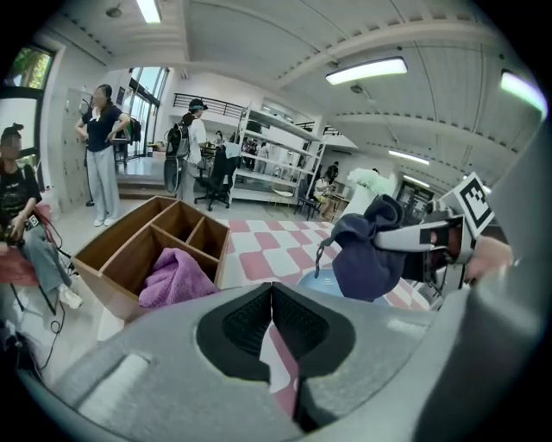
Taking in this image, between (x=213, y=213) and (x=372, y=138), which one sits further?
(x=372, y=138)

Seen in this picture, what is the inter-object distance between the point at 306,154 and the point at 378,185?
3034 millimetres

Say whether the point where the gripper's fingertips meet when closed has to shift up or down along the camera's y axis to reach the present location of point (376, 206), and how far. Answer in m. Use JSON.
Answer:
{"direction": "up", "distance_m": 0.069}

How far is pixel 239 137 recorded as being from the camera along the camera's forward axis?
2.163m

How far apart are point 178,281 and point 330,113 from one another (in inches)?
177.90

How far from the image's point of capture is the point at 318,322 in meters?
0.054

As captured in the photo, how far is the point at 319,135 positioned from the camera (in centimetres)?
318.9

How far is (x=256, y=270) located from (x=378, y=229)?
0.242m

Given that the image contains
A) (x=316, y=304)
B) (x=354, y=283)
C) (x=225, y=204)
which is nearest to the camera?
(x=316, y=304)

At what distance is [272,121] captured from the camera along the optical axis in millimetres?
2288

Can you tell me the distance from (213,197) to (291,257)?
223.8 centimetres

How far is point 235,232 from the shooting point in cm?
38.8

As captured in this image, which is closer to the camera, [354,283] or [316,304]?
[316,304]

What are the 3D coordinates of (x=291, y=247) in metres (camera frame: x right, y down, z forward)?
(0.060, 0.087, 0.397)

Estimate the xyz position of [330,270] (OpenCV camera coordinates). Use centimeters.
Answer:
(13.9, 12.3, 28.6)

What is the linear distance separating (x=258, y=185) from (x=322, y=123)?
2.505m

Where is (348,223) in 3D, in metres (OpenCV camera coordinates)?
(0.108, 0.006, 0.169)

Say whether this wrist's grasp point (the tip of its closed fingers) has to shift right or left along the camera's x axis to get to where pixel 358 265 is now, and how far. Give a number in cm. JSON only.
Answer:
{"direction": "right", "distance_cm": 10.5}

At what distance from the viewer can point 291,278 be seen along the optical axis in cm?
28.2

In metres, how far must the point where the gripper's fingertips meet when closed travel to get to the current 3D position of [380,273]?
0.132

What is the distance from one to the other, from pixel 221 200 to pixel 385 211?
2468 millimetres

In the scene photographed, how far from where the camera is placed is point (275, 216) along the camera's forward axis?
274.0cm

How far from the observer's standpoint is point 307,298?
0.075 metres

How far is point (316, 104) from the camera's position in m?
2.649

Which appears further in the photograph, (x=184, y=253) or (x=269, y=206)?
(x=269, y=206)

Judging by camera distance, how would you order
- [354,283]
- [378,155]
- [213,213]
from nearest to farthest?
[354,283]
[213,213]
[378,155]

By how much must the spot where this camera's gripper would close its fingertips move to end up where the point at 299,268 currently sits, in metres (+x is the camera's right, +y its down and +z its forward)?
(0.062, 0.074, 0.208)
